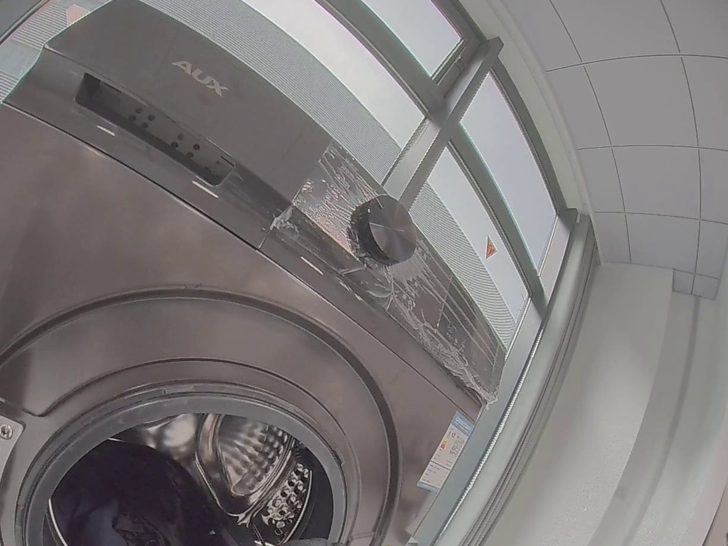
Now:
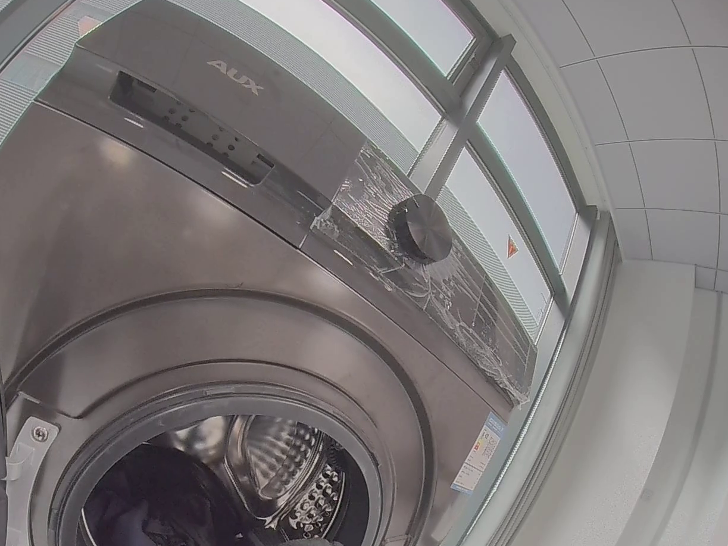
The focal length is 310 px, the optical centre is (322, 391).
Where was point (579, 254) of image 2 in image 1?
[558, 256]
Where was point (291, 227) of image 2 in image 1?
[252, 229]
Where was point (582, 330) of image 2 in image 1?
[558, 331]
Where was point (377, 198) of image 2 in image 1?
[340, 199]
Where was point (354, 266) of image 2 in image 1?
[315, 267]
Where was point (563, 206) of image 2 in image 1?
[543, 209]
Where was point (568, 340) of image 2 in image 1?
[545, 340]
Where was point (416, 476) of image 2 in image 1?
[381, 474]
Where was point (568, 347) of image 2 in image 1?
[544, 347]
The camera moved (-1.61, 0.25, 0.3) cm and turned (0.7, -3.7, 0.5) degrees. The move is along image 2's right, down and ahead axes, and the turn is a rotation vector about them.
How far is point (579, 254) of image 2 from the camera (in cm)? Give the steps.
In image 1: (558, 256)
Lens distortion: too large to triangulate
Depth by eye: about 180.6 cm
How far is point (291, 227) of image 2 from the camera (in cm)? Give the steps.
In image 1: (252, 229)
Lens distortion: too large to triangulate
Depth by eye: about 19.6 cm
